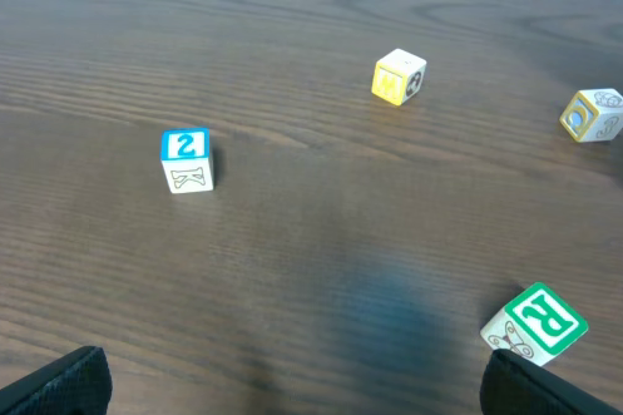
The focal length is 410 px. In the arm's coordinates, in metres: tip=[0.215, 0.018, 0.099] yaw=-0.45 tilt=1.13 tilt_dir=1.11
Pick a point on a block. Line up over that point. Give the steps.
Block: at (535, 326)
Spot straight below the gripper: below the picture
Error right in the picture ~ 0.118 m
Error up in the picture ~ 0.050 m
Picture right, in the arm's axes = (cos(yaw), sin(yaw)) = (cos(-0.45), sin(-0.45)) = (0.900, -0.435)
Picture up, in the arm's axes = (-sin(yaw), cos(yaw)) = (0.435, 0.900)
Move = error right * picture right + error up * picture up = 0.118 * (0.900, -0.435) + 0.050 * (0.435, 0.900) = (0.128, -0.006) m
Goal = tip + move = (0.215, 0.018) + (0.128, -0.006) = (0.343, 0.012) m
Distance to move = sqrt(0.128**2 + (-0.006)**2) = 0.128 m
Lined up already (within 0.02 m)? 0.128 >= 0.02, so no
